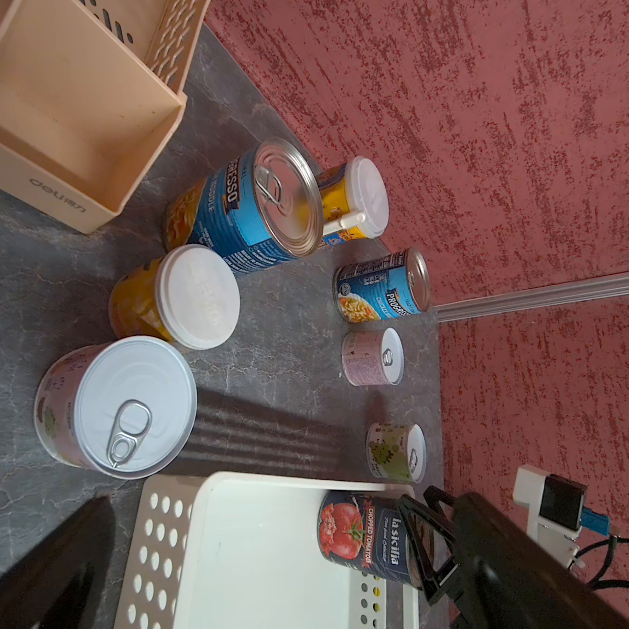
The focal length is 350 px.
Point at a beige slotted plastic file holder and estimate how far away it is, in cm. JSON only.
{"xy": [37, 90], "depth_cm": 22.1}
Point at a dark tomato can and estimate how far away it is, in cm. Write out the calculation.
Position in the image: (362, 531)
Edge pixels: (318, 519), (409, 543)
Span in the image = √((409 − 318)² + (543 − 519)²) = 94 px
Actual span ≈ 10.2 cm
Distance from the camera = focal length × actual span / span in the image = 350 × 10.2 / 94 = 38.0 cm
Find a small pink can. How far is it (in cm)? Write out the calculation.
Position in the image: (372, 350)
Edge pixels: (342, 358), (403, 355)
Span in the image = √((403 − 342)² + (358 − 355)²) = 61 px
Actual span ≈ 9.2 cm
Distance from the camera = focal length × actual span / span in the image = 350 × 9.2 / 61 = 52.8 cm
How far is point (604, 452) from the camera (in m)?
0.68
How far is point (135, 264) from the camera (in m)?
0.28
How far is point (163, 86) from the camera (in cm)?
20.8
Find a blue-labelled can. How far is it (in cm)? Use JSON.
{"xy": [383, 289], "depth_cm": 47.2}
